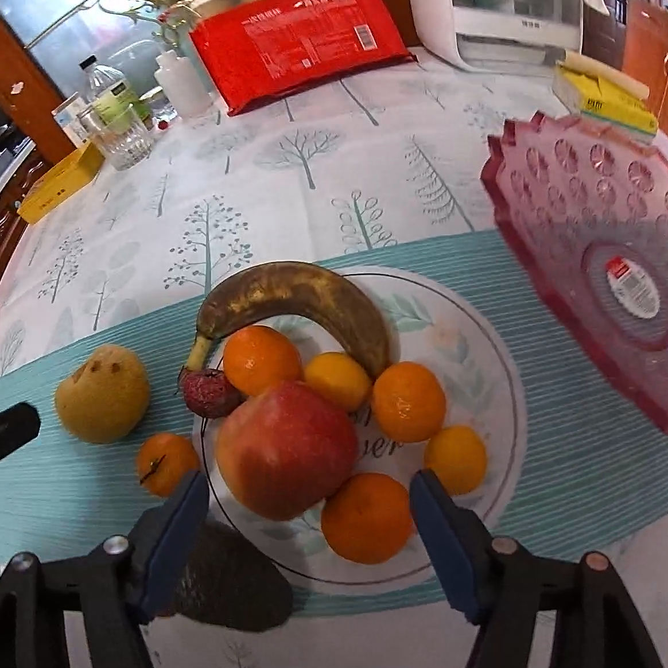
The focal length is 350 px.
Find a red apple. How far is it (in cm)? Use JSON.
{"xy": [286, 448], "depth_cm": 14.7}
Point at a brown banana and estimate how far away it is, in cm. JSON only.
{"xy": [315, 292], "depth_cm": 20.2}
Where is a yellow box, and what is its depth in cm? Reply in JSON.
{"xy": [76, 171], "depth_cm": 41.4}
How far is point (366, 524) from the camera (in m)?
0.14
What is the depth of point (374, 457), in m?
0.19
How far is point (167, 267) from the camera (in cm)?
28.7
